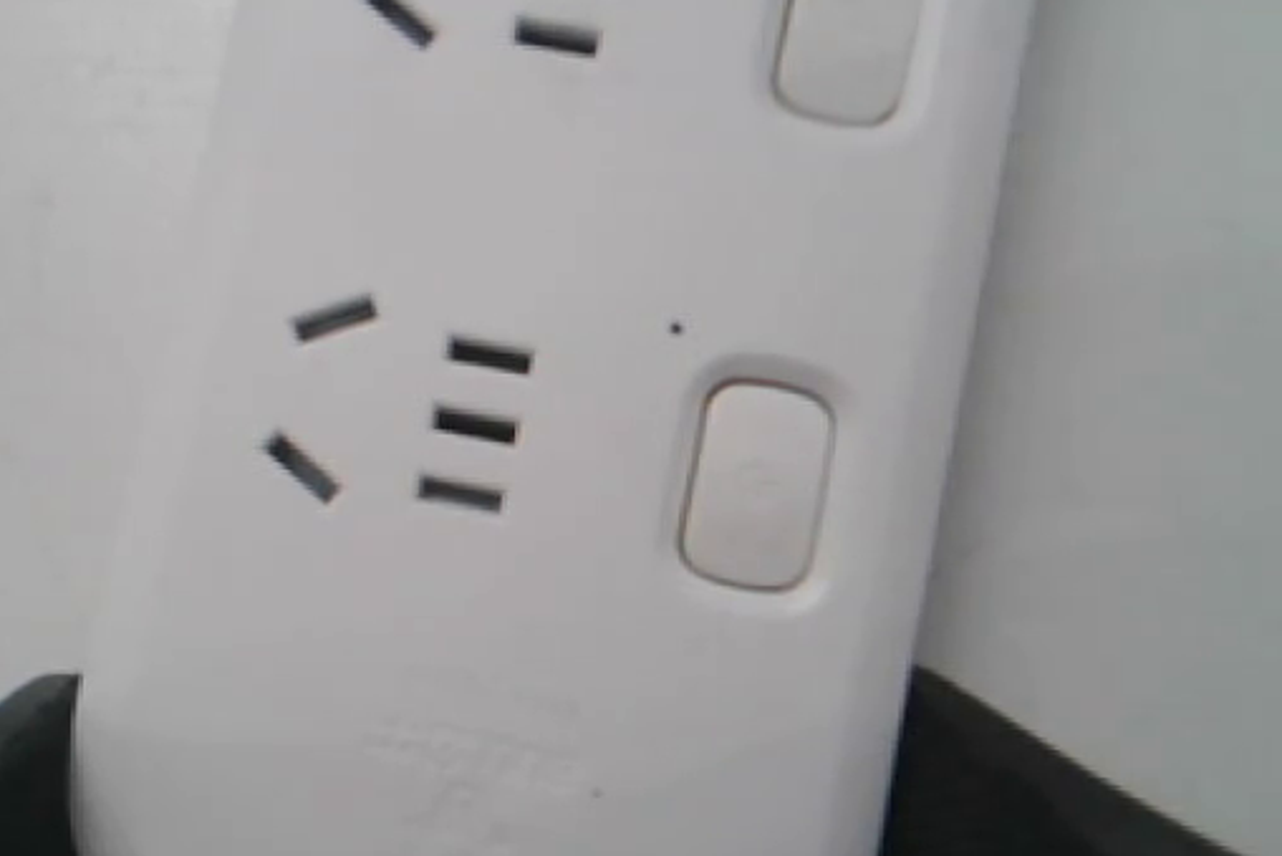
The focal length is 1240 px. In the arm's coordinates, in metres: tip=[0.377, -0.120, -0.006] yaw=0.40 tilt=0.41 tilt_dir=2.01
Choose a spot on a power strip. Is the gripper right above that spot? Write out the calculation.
Power strip: at (500, 688)
Going straight down, the gripper lands at: (487, 810)
Gap right in the picture ≈ 0.001 m
Gap up in the picture ≈ 0.014 m
Picture right, in the arm's axes = (cos(yaw), sin(yaw)) = (cos(0.40), sin(0.40)) = (0.921, 0.389)
Picture up, in the arm's axes = (-sin(yaw), cos(yaw)) = (-0.389, 0.921)
Move = gap right × picture right + gap up × picture up = 0.001 × (0.921, 0.389) + 0.014 × (-0.389, 0.921) = (-0.005, 0.013) m
Target = tip + move = (0.377, -0.120) + (-0.005, 0.013) = (0.372, -0.107) m
Length of the move = √((-0.005)² + 0.013²) = 0.014 m
Lined up (within 0.02 m)? 0.014 < 0.02, so yes
